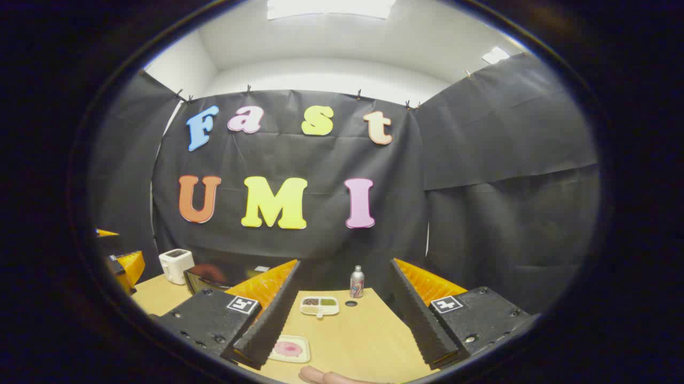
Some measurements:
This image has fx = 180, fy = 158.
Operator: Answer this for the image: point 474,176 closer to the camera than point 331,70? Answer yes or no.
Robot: Yes
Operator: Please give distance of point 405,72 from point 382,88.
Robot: roughly 59.9cm
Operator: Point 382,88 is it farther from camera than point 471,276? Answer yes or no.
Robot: Yes
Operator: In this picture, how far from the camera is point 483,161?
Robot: Approximately 59.1cm.
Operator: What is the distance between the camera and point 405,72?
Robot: Close to 127.2cm.
